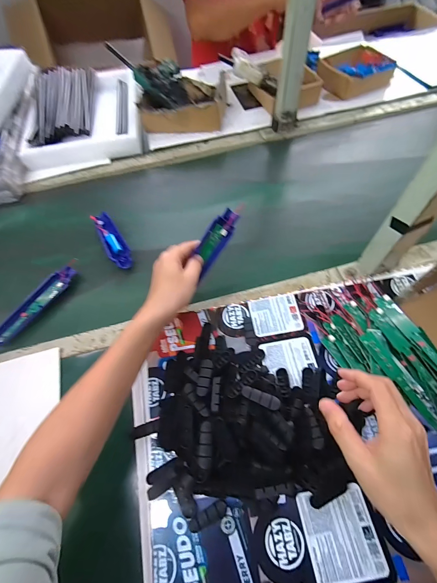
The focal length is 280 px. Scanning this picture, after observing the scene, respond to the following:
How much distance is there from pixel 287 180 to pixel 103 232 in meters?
0.445

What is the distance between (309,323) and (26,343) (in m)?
0.493

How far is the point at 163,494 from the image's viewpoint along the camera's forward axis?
0.344 metres

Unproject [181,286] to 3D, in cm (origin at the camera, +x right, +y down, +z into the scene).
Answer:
(-4.9, -0.7, 37.1)

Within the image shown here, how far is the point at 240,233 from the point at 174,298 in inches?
11.87

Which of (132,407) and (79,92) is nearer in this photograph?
(132,407)

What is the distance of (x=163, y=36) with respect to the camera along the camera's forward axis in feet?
5.223

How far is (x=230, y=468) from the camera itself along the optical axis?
32.7 centimetres

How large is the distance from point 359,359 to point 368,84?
0.810 metres

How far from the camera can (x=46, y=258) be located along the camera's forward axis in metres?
0.745

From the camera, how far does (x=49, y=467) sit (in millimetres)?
271

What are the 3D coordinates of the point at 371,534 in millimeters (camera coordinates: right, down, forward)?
(174, 276, 313)

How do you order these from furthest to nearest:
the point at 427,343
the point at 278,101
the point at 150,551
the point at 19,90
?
the point at 19,90
the point at 278,101
the point at 427,343
the point at 150,551

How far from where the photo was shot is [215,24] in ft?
2.760

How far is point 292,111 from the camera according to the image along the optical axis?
2.190ft

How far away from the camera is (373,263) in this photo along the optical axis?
46.0cm

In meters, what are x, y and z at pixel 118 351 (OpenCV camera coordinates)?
(-0.117, 0.070, 0.321)

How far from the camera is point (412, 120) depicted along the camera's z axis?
0.675m

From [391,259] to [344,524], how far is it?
37.4cm

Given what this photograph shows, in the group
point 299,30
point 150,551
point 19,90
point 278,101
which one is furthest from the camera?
point 19,90

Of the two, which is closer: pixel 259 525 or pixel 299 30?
pixel 259 525

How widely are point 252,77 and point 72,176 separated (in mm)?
524
